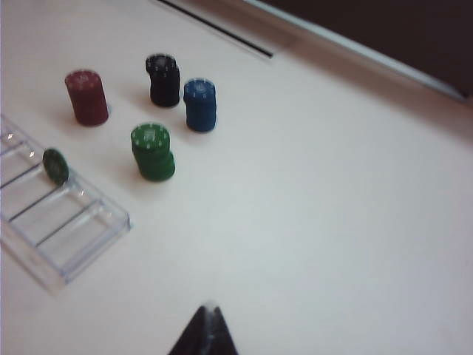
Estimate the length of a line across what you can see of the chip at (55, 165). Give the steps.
Physical size: about 3.9 cm
Endpoints: (47, 148), (64, 183)
Size in pixels = sqrt((64 - 47)^2 + (183 - 148)^2) = 39 px
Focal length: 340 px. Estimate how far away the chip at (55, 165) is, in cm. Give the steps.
Distance = focal length * physical size / size in pixels = 340 * 3.9 / 39 = 34.0 cm
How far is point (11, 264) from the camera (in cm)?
29.8
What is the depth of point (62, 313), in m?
0.28
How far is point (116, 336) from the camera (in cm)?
27.2
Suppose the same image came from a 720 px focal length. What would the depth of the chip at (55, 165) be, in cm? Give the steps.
Distance = focal length * physical size / size in pixels = 720 * 3.9 / 39 = 72.0 cm
